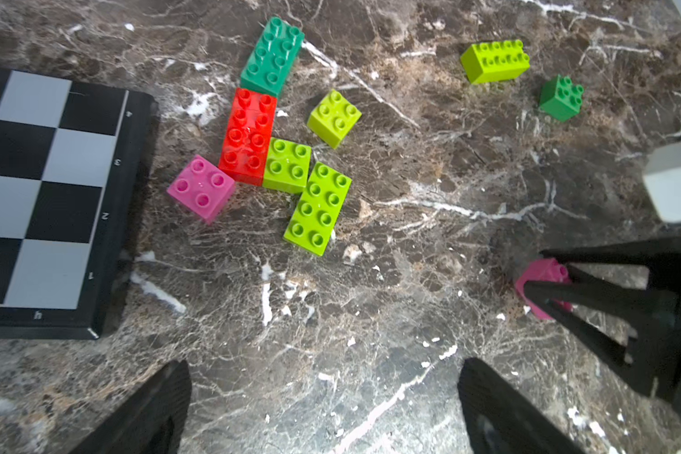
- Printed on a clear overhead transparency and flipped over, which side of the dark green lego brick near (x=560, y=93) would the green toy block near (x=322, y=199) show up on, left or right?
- right
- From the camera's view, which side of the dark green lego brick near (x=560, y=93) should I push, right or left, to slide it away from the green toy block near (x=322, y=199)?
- left
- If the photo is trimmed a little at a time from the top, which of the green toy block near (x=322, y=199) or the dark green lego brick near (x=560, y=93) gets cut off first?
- the dark green lego brick
